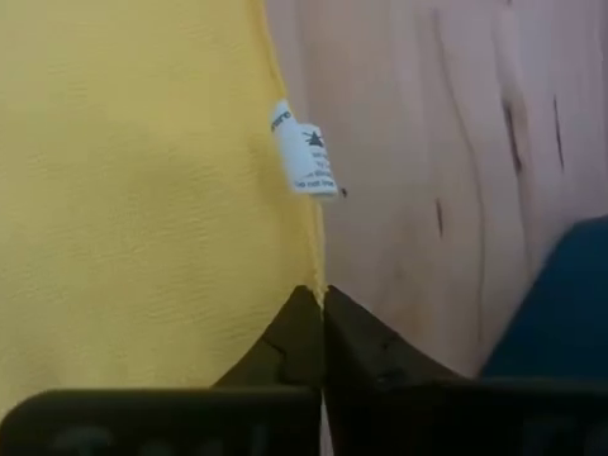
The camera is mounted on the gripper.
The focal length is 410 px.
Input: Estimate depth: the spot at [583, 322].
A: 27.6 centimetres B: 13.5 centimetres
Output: B
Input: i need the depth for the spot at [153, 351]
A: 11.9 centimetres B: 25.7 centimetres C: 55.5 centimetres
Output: A
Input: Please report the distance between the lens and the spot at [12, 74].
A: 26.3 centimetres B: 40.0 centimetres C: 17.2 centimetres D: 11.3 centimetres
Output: D
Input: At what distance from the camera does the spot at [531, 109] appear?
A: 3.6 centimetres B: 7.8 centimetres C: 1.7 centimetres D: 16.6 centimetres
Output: D
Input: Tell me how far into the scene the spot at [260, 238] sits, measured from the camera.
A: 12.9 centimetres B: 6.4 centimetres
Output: A
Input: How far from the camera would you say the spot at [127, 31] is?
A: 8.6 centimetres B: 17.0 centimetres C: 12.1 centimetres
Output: C
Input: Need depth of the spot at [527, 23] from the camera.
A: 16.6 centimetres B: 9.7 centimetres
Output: A
